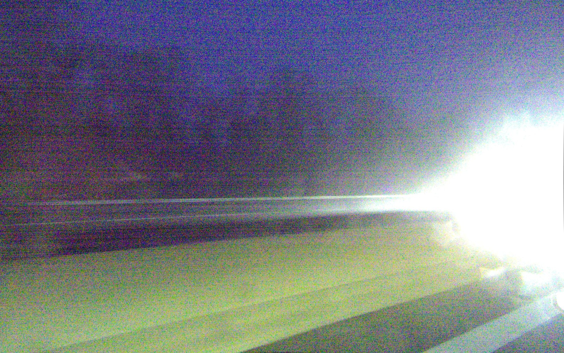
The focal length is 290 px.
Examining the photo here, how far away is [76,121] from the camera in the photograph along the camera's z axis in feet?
98.5

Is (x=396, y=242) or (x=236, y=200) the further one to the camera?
(x=236, y=200)

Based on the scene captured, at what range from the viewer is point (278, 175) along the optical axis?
42593mm

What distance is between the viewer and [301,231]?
11.4ft

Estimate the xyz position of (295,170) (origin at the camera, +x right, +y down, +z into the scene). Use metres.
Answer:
(1.70, -1.19, 44.84)

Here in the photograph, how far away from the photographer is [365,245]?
3.61 metres

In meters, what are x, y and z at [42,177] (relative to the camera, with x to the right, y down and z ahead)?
(-23.27, -0.12, 27.89)

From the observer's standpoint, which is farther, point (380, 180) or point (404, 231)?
point (380, 180)

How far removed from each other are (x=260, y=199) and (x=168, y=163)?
1179cm

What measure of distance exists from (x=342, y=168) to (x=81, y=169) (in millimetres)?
36418

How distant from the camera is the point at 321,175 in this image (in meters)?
46.8

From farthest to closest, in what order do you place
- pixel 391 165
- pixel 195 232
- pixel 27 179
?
pixel 391 165 → pixel 27 179 → pixel 195 232

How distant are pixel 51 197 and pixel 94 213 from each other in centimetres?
550

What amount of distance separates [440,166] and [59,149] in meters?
75.4

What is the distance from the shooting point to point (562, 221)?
6.92 metres

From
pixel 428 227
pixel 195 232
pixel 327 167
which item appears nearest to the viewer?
pixel 195 232

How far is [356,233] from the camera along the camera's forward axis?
358cm

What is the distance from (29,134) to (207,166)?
17809 mm

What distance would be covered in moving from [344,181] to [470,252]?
147 ft

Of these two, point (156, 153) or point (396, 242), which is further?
point (156, 153)

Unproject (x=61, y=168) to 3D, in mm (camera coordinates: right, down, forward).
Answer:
(-22896, -1000, 29781)

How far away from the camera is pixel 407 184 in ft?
193

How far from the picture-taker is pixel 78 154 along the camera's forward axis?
102 ft
